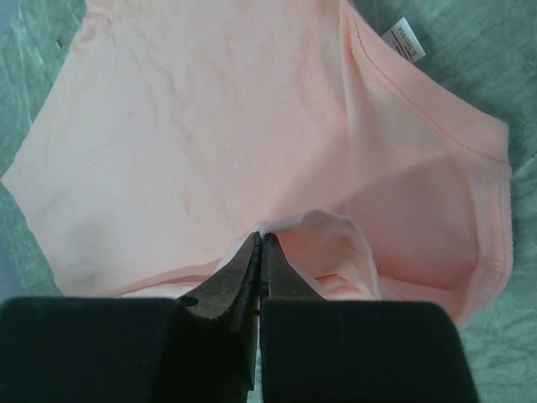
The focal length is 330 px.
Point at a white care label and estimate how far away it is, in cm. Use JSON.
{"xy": [401, 38], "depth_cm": 19.1}
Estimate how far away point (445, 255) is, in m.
0.215
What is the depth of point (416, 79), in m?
0.189
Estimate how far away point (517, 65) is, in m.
0.172
